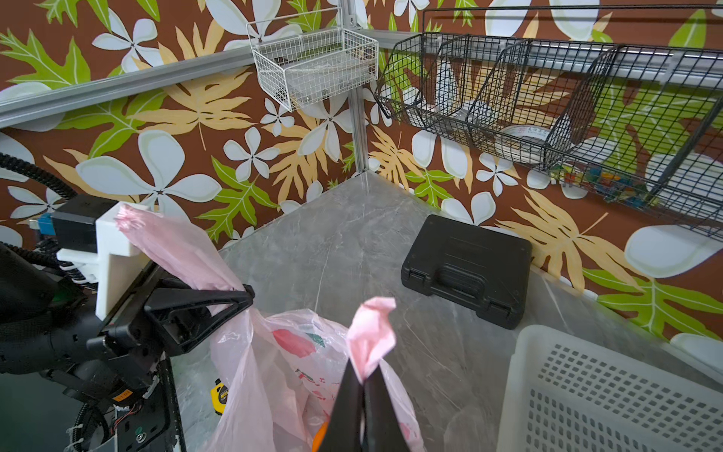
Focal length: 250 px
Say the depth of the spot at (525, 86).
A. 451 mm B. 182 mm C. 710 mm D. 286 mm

A

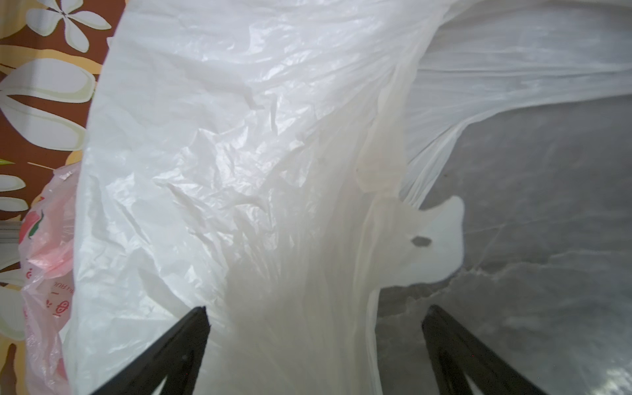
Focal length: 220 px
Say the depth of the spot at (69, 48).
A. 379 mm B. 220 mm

A

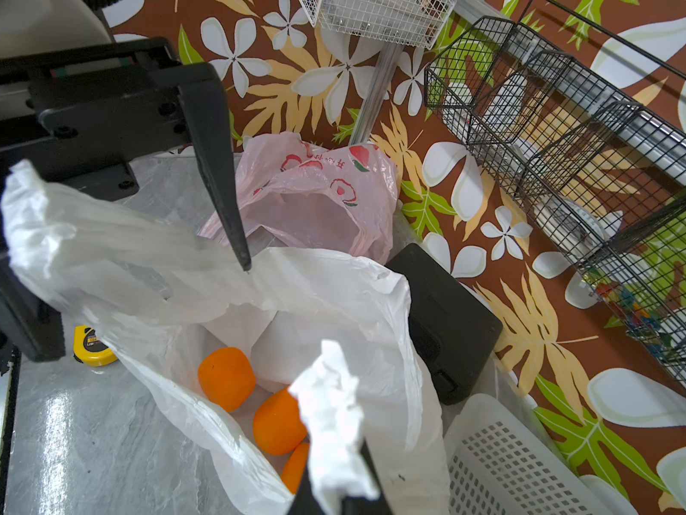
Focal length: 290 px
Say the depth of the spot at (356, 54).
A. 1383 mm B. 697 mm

B

